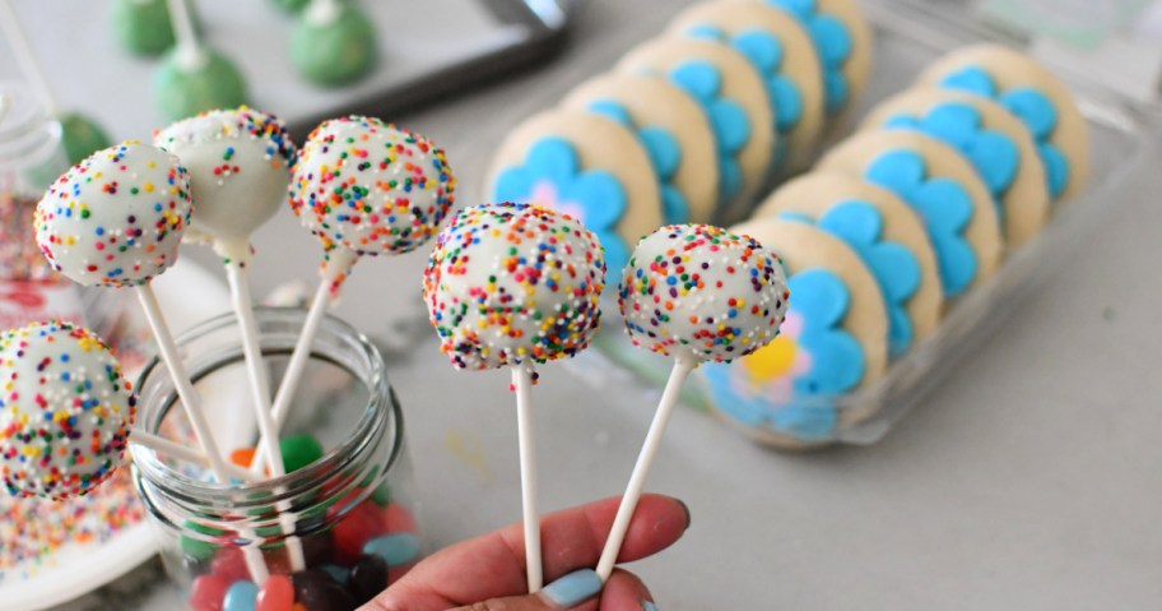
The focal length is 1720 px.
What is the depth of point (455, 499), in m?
0.553
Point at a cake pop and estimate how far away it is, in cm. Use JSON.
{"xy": [515, 306], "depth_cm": 38.9}
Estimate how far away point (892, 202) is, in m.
0.563
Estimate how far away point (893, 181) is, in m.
0.579
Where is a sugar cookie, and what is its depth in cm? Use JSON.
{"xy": [980, 149], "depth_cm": 59.6}
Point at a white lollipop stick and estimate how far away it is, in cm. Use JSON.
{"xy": [261, 397], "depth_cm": 44.6}
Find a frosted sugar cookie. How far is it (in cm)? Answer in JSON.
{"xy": [805, 342], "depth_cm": 53.4}
